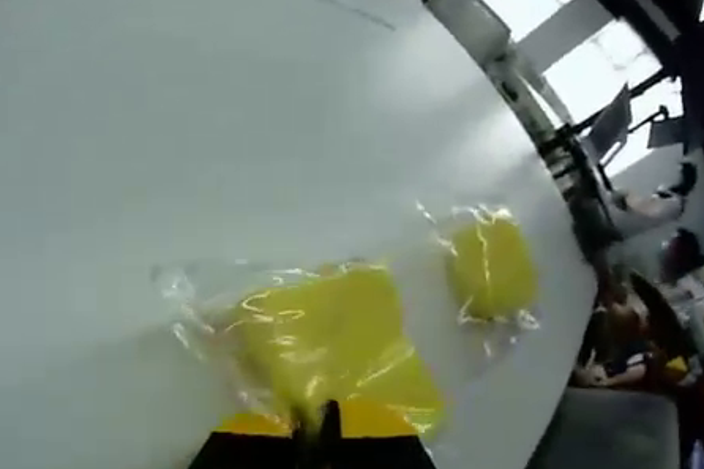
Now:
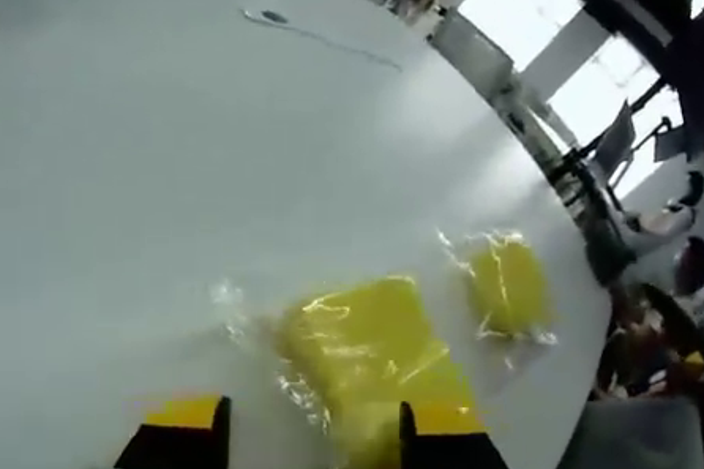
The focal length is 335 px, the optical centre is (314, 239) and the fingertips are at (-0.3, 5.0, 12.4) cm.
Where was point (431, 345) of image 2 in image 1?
[396, 345]
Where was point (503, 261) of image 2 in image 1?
[489, 243]
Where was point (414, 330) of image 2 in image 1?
[383, 323]
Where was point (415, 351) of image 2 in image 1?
[379, 349]
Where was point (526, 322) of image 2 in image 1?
[508, 307]
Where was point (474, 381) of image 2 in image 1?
[450, 368]
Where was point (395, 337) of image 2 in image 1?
[358, 333]
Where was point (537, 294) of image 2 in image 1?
[522, 277]
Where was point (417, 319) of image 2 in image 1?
[389, 309]
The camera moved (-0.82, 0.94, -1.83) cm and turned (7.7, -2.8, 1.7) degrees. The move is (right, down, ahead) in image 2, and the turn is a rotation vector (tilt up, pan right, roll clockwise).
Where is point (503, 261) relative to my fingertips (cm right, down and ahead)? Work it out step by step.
In image 1: (489, 243)
Lens distortion: too large to triangulate
Depth ≈ 22.9 cm
Right of the camera ≈ 14.6 cm
Down from the camera ≈ 1.7 cm
From the fingertips = (right, down, depth) − fingertips = (14.6, 1.7, 22.9) − (-0.3, 5.0, 12.4) = (14.9, -3.3, 10.5) cm
Between the fingers? no
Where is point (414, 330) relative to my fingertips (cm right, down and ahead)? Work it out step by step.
In image 1: (383, 323)
Lens distortion: small
Corrected for the turn = (383, 323) rotated by (-7.7, 2.8, -1.7) degrees = (407, 372)
Disparity in y = 372 − 330 = 42 px
Pixels from centre = 372 − 239 = 133 px
Depth = (focal length × move down − pixels from centre × move ahead) / disparity = (335 × 0.94 − 133 × (-1.83)) / 42 = (314.9 − (-243.39)) / 42 = 558.29 / 42 = 13.3 cm
Right of the camera ≈ 4.2 cm
Down from the camera ≈ 3.8 cm
From the fingertips = (right, down, depth) − fingertips = (4.2, 3.8, 13.3) − (-0.3, 5.0, 12.4) = (4.5, -1.2, 0.9) cm
Between the fingers? maybe
